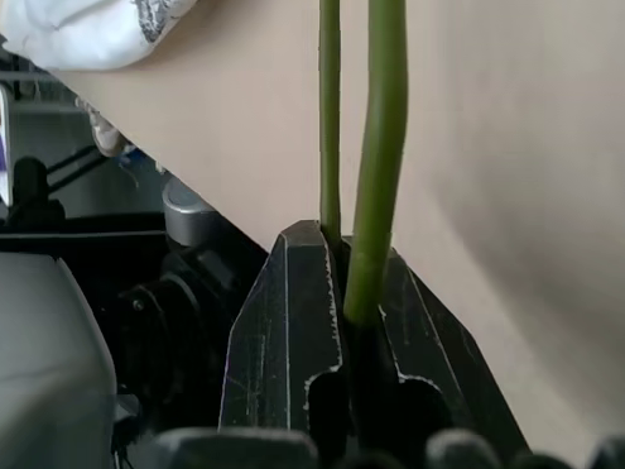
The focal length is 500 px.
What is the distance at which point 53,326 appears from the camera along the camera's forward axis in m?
0.297

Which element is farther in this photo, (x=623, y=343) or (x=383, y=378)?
(x=623, y=343)

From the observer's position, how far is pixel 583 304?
0.327 feet

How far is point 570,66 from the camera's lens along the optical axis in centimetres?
9.4

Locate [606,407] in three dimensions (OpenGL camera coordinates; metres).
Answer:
(0.057, -0.034, -0.100)

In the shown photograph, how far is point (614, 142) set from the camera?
0.091 m

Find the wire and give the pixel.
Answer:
(384, 99)

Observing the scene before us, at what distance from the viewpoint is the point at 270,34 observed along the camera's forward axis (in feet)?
0.505

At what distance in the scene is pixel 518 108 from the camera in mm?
102

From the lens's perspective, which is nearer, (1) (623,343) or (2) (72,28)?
(1) (623,343)

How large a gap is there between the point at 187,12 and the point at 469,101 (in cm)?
12.8

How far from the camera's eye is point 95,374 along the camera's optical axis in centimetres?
29.6

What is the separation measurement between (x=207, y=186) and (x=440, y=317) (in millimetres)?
148

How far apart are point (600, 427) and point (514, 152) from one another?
57 mm

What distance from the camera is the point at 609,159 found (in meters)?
0.092

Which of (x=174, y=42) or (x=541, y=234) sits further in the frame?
(x=174, y=42)

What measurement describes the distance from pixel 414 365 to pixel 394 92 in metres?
0.032

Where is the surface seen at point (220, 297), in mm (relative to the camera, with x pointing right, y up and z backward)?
(-71, -48, -382)
